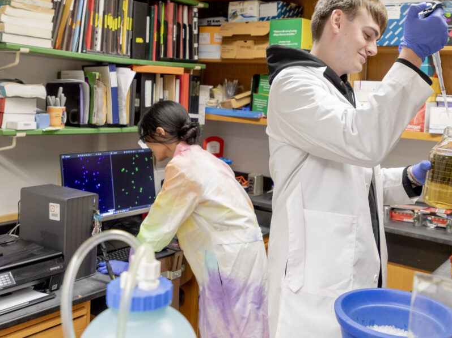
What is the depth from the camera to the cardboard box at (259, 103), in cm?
322.7
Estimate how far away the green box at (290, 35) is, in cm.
299.4
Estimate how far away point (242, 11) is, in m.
3.27
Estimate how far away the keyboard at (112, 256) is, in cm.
234.2
